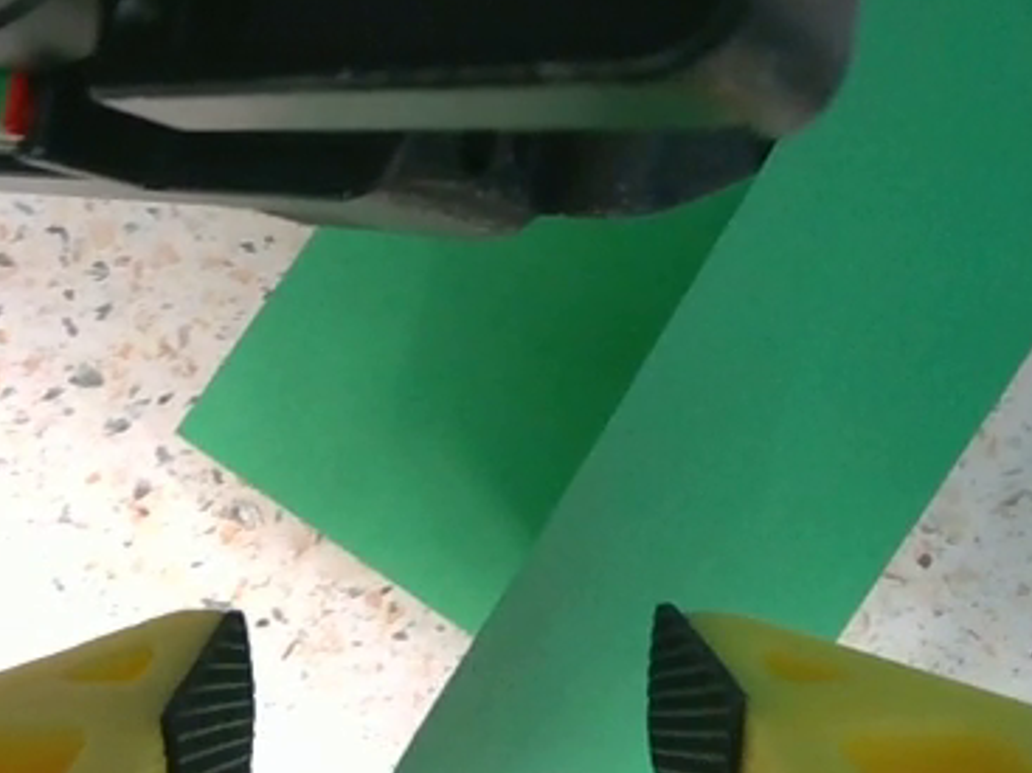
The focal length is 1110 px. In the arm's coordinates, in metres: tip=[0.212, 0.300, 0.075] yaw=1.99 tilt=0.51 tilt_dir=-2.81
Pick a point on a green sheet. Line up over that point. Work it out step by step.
Green sheet: pixel (417, 394)
Going straight down, the gripper lands at: (429, 524)
Gap right in the picture ≈ -0.002 m
Gap up in the picture ≈ 0.018 m
Picture right, in the arm's axes = (cos(yaw), sin(yaw)) = (cos(1.99), sin(1.99)) = (-0.407, 0.913)
Picture up, in the arm's axes = (-sin(yaw), cos(yaw)) = (-0.913, -0.407)
Move = gap right × picture right + gap up × picture up = -0.002 × (-0.407, 0.913) + 0.018 × (-0.913, -0.407) = (-0.016, -0.009) m
Target = tip + move = (0.212, 0.300) + (-0.016, -0.009) = (0.196, 0.291) m
Distance to move = √((-0.016)² + (-0.009)²) = 0.018 m
Lined up before the move (within 0.02 m)? 0.018 < 0.02, so yes
